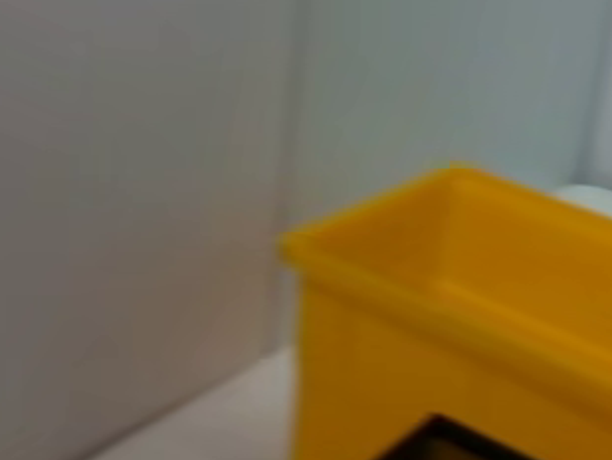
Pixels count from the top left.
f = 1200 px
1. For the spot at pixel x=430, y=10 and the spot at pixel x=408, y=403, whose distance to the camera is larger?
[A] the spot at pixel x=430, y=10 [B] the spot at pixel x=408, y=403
[A]
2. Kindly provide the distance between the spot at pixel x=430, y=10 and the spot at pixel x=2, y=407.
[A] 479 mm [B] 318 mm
[B]
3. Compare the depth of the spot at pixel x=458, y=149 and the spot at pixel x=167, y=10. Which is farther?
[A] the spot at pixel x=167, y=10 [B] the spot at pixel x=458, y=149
[B]
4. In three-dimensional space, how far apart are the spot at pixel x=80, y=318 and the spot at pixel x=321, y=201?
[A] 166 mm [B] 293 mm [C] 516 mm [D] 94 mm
[A]
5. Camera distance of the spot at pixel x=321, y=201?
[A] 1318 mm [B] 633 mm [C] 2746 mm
[B]
